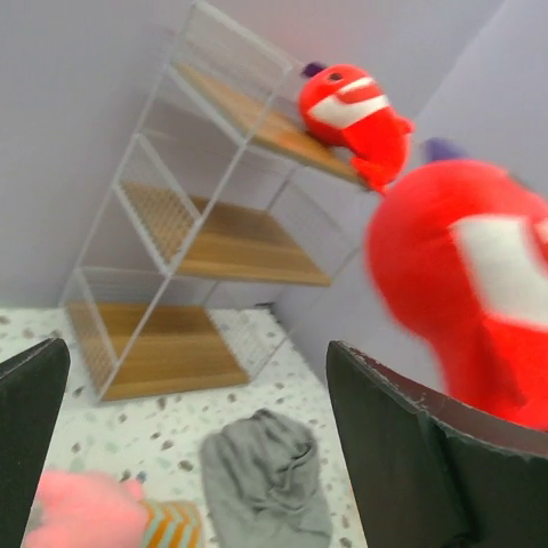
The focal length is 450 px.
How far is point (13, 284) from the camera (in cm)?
65.8
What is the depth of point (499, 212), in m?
0.24
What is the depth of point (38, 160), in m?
0.55
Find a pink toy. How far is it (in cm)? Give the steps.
Position in the image: (95, 510)
Edges: (43, 509), (144, 509)
Apparent span = 144 - 43 = 101 px
Physical span ≈ 9.7 cm
Depth = focal length * physical span / apparent span = 450 * 9.7 / 101 = 43.2 cm
